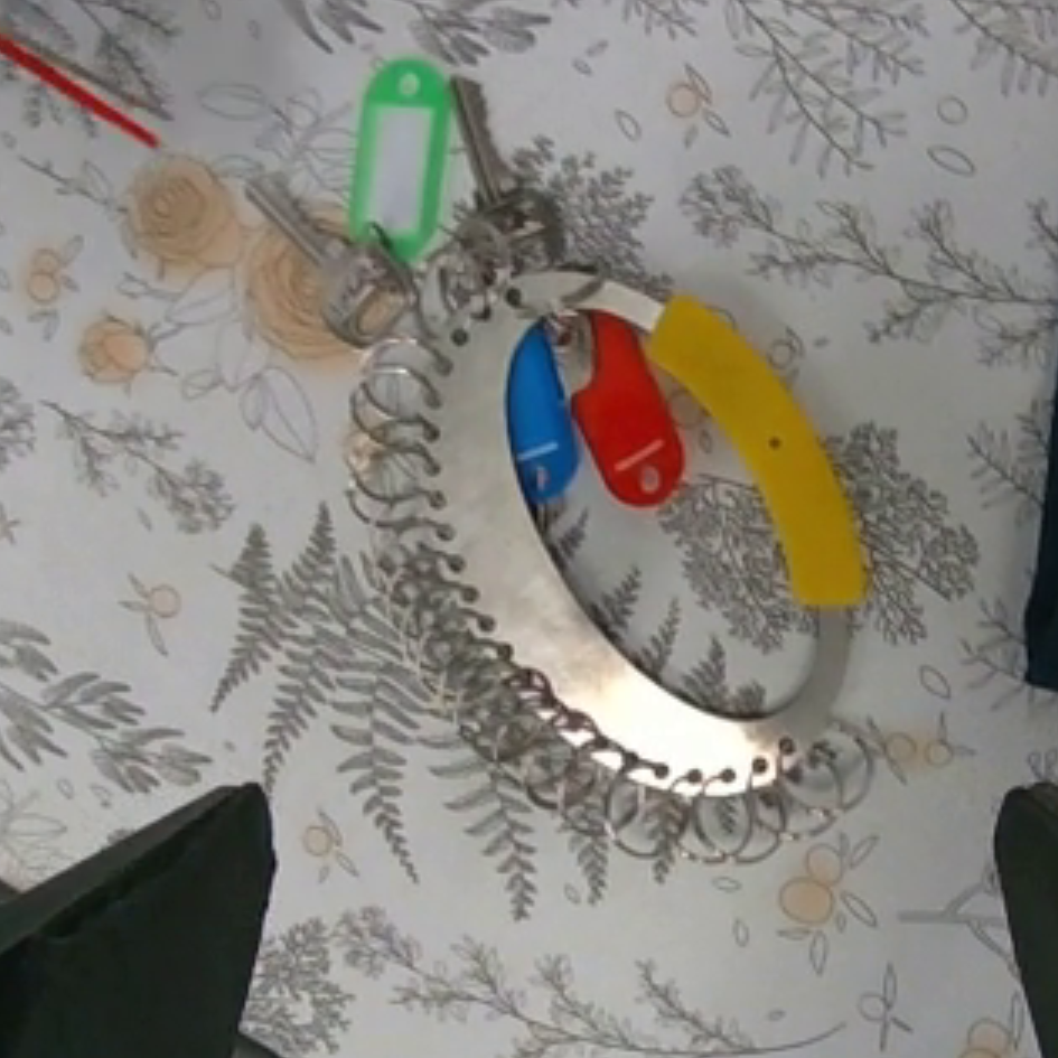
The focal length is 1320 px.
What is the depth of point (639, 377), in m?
0.31
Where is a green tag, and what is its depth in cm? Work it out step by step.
Location: (404, 129)
Edges: (390, 248), (413, 58)
Size in the image = √((413 - 390)² + (248 - 58)²) = 191 px
Real size ≈ 4.6 cm
Depth = focal length · real size / size in the image = 1320 · 4.6 / 191 = 31.8 cm
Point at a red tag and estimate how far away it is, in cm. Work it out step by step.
Location: (626, 428)
Edges: (594, 349), (659, 500)
Size in the image = √((659 - 594)² + (500 - 349)²) = 164 px
Real size ≈ 3.9 cm
Depth = focal length · real size / size in the image = 1320 · 3.9 / 164 = 31.4 cm
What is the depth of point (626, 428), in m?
0.31
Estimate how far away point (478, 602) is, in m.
0.32
